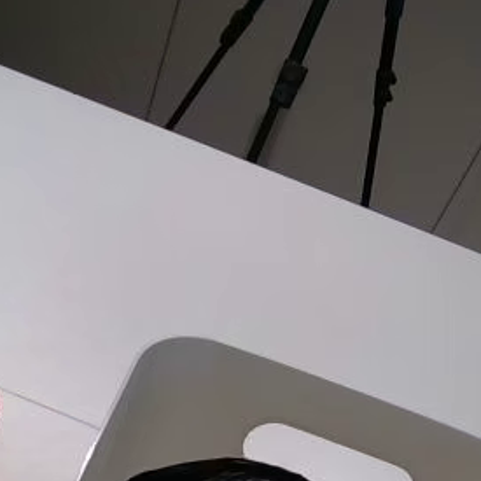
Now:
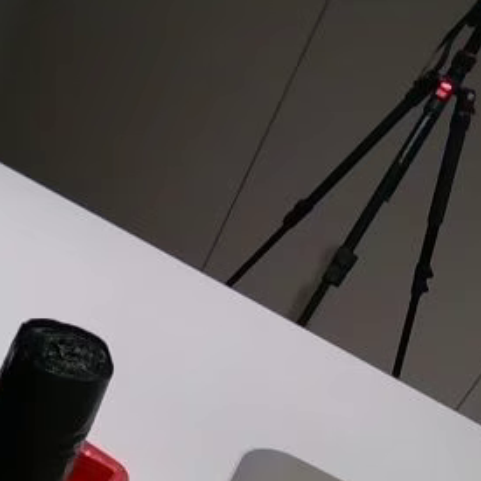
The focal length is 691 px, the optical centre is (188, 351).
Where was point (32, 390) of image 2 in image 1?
out of view
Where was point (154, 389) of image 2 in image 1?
[70, 264]
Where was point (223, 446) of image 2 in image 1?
[159, 321]
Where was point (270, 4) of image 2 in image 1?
out of view
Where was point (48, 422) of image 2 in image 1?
out of view
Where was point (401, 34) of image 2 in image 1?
out of view
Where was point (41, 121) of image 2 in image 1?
out of view
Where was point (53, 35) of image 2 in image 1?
out of view
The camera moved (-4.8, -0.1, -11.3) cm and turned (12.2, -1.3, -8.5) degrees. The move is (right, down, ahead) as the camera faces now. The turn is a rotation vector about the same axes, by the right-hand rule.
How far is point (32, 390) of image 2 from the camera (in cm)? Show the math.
In image 1: out of view, so can't triangulate
Estimated depth ≈ 29.1 cm
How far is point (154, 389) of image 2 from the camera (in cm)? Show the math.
In image 1: (70, 264)
Lens distortion: small
Without the rotation = (70, 264) rotated by (-12.2, 1.3, 8.5) degrees = (90, 396)
Disparity in x = 90 − 154 = -64 px
Pixels from centre = 90 − 188 = -98 px
Depth = (focal length × move right − pixels from centre × move ahead) ÷ disparity = (691 × (-4.8) − (-98) × (-11.3)) ÷ (-64) = (-3316.8 − 1107.4) ÷ (-64) = -4424.2 ÷ (-64) = 69.1 cm
